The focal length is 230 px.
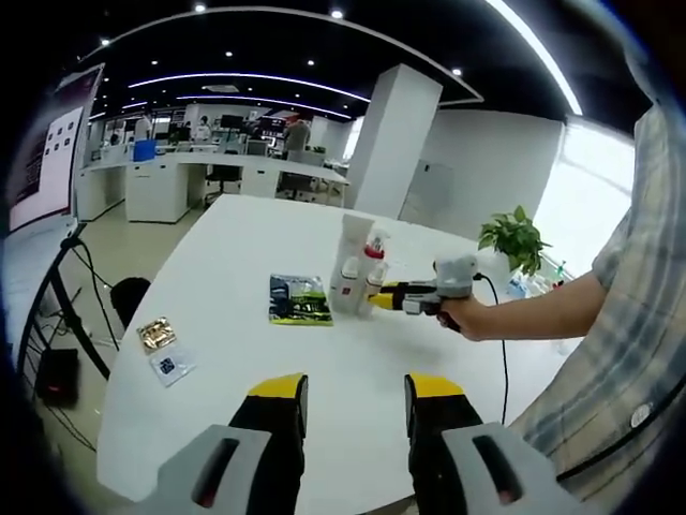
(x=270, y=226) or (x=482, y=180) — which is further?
(x=482, y=180)

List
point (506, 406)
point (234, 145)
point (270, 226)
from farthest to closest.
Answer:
1. point (234, 145)
2. point (270, 226)
3. point (506, 406)

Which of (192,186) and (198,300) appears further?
(192,186)

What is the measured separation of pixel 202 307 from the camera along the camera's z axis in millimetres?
341

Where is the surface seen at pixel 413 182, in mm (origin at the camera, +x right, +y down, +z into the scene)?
(1027, -1529, 3586)

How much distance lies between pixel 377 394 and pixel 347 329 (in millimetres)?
140

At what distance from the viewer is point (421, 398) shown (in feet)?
0.272

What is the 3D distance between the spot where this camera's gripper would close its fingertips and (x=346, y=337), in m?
0.279

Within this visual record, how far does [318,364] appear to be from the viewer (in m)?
0.326

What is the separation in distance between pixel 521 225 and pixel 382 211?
2231 mm

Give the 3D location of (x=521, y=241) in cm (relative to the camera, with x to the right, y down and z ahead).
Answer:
(75.4, -13.5, 80.5)

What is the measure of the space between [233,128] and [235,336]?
565.1cm

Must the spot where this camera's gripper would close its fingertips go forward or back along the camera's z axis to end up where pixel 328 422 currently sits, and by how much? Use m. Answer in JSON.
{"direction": "forward", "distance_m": 0.121}

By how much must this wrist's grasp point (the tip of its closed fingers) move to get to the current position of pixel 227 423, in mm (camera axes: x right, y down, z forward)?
(-149, 131, 72)

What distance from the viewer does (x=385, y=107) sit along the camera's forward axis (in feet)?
7.247

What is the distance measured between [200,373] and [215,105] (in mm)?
7000

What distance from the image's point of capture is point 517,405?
0.314 meters

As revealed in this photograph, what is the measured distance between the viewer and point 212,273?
430mm

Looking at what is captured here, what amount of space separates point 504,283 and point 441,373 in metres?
0.808

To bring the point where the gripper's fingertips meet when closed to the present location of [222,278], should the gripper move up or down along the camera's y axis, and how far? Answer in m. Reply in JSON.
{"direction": "up", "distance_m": 0.037}

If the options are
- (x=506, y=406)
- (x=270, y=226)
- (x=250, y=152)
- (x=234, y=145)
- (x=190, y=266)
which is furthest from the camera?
(x=250, y=152)

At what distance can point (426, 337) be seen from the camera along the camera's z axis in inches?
17.73

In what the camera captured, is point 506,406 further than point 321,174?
No

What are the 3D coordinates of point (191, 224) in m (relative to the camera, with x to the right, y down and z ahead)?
(-1.852, -0.541, 2.066)

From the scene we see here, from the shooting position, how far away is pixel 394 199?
9.580 feet

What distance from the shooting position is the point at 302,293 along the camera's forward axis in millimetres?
461

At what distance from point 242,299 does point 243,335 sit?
91 millimetres
